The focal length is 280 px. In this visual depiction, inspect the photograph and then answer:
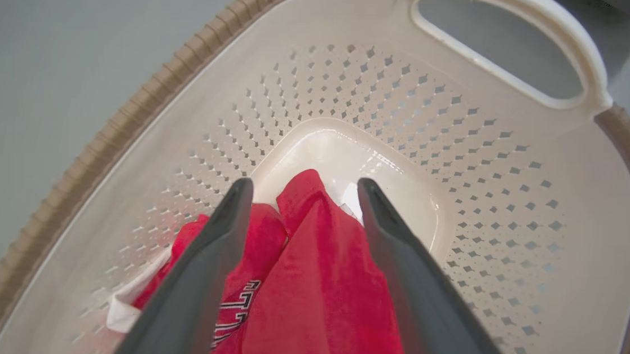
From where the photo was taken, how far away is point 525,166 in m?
0.169

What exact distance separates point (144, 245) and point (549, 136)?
24.1 cm

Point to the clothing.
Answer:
(303, 287)

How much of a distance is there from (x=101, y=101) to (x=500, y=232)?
14.70 inches

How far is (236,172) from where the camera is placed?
217 mm

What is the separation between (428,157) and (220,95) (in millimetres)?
167

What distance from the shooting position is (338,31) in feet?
0.521

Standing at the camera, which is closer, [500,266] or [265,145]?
[500,266]

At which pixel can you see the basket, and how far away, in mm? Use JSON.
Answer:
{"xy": [461, 170], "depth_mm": 215}

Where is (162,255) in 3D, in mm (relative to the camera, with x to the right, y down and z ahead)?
(-103, 53, 187)

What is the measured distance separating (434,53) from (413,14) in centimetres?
2.5

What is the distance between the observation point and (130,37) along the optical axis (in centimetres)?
28.4

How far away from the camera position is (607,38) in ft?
1.019

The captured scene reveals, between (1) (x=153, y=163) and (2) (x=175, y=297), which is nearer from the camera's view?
(2) (x=175, y=297)

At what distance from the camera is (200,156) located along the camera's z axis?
0.168 meters

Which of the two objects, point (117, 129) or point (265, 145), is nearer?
point (117, 129)

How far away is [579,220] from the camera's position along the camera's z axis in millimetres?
144

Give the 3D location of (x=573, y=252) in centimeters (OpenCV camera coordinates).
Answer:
(13.7, 4.0, 14.4)

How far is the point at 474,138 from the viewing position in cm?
18.5
